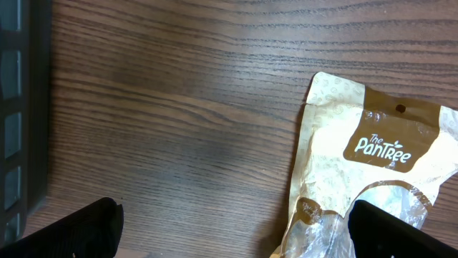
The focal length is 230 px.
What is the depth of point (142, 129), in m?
0.195
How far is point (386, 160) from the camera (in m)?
0.199
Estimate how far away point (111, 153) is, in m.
0.200
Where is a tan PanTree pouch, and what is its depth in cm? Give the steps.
Location: (377, 156)
Edge pixels: (295, 164), (436, 196)
Size in pixels = √((436 − 295)² + (196 − 164)²) = 145 px
True size ≈ 13.5 cm
Depth = focal length × true size / size in pixels = 230 × 13.5 / 145 = 21.4 cm
